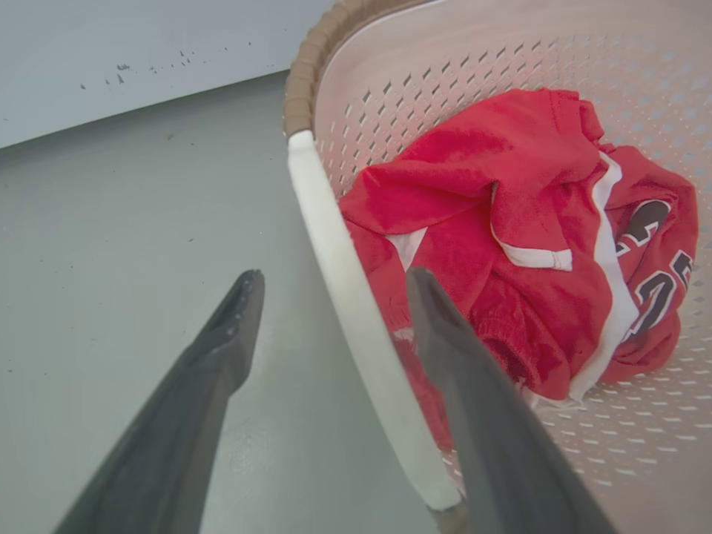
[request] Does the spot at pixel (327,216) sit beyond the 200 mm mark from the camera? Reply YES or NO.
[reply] NO.
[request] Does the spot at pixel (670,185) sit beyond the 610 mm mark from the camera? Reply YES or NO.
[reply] NO.
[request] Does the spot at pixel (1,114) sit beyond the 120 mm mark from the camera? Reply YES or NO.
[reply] YES.
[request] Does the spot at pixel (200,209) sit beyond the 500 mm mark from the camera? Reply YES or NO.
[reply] NO.
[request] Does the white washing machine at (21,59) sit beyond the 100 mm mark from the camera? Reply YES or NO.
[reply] YES.
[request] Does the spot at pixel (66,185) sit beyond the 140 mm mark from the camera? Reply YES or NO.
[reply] YES.
